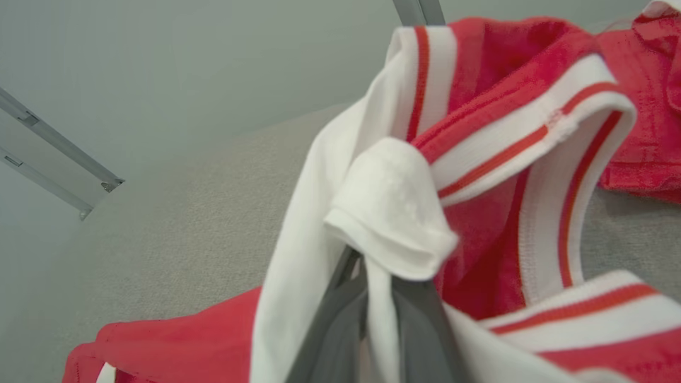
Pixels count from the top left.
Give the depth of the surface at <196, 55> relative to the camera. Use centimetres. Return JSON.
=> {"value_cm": 69.9}
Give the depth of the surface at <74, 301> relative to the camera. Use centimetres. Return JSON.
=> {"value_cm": 43.9}
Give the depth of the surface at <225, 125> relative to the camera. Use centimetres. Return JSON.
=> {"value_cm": 81.5}
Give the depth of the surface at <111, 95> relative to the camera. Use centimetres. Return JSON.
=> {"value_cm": 80.2}
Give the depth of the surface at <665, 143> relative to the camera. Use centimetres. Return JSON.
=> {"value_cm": 13.5}
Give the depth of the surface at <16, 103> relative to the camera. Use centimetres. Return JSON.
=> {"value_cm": 85.5}
